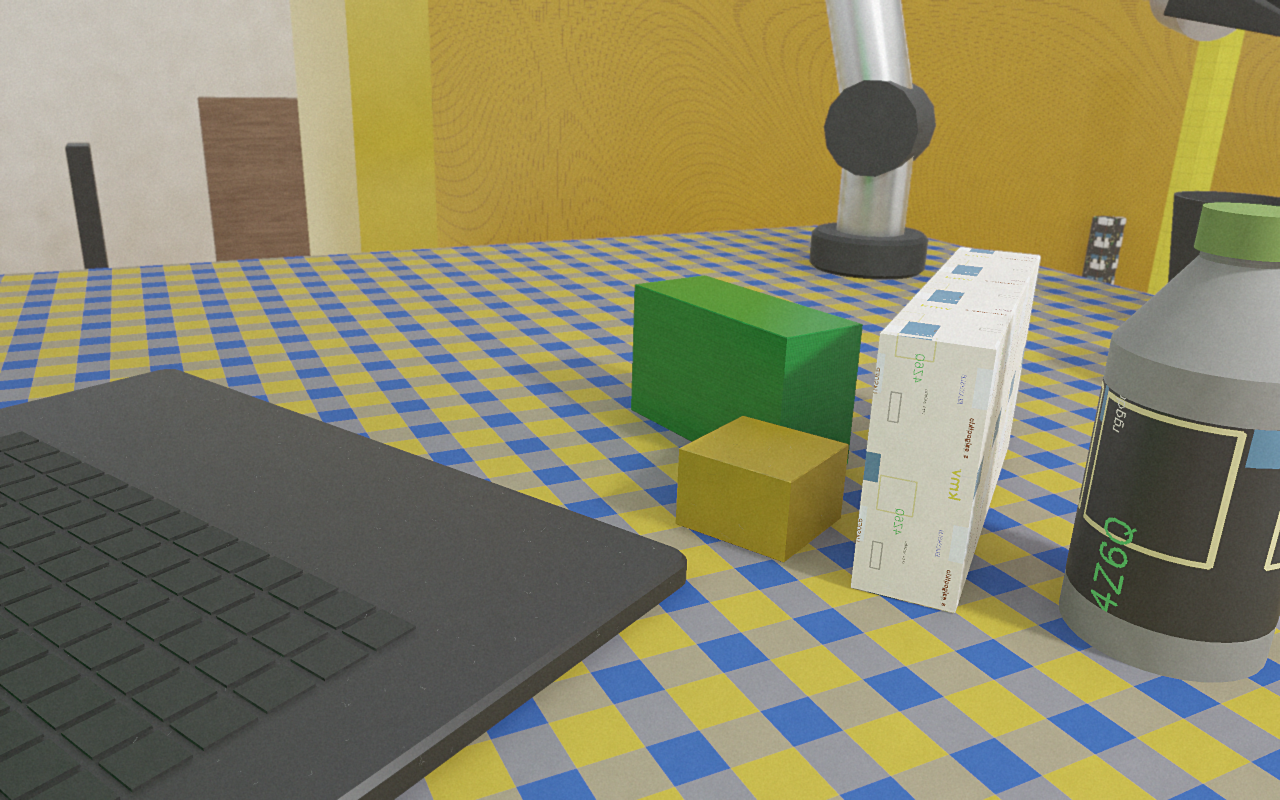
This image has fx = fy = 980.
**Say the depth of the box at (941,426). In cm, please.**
33.3

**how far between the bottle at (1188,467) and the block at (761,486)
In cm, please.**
14.6

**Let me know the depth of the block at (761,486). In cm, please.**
38.1

